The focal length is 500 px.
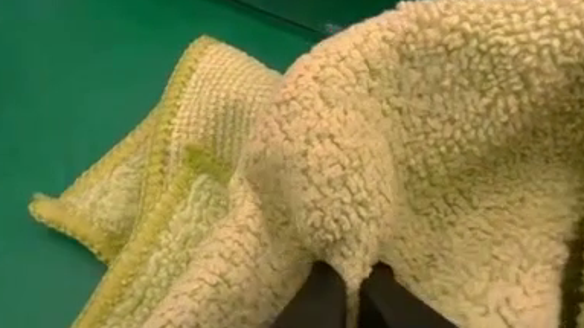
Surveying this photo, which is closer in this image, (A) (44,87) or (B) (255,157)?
(B) (255,157)

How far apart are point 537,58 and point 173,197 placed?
81 mm

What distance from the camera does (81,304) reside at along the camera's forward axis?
103 mm

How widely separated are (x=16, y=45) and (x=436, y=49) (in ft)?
0.349

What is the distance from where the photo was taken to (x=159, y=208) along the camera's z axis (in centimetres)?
11.0

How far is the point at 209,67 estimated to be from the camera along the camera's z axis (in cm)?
11.8

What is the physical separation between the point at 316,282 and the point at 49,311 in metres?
0.057

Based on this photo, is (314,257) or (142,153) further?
(142,153)

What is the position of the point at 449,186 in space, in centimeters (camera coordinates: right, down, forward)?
(3.4, 0.5, 10.7)

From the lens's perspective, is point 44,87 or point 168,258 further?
point 44,87

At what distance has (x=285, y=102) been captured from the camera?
97 millimetres

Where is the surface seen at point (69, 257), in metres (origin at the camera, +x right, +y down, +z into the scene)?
(-0.049, 0.021, 0.107)

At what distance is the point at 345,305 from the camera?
3.33 inches

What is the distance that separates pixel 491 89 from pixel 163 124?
71mm

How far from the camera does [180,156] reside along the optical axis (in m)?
0.114

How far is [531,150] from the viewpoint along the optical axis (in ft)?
0.345

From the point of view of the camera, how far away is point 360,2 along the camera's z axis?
15.6cm

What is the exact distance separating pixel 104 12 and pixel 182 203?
0.064 m

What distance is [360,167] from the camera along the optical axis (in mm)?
96

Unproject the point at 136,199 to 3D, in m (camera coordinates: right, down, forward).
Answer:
(-0.036, 0.008, 0.114)
